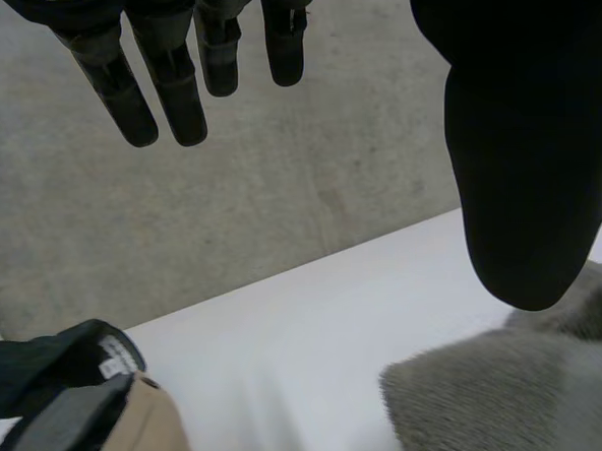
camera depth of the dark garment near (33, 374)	12 inches
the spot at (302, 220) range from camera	29 inches
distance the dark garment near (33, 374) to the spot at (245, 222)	17 inches
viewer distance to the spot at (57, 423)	11 inches
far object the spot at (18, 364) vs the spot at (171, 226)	The spot at (171, 226)
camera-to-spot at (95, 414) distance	11 inches
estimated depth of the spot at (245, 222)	28 inches
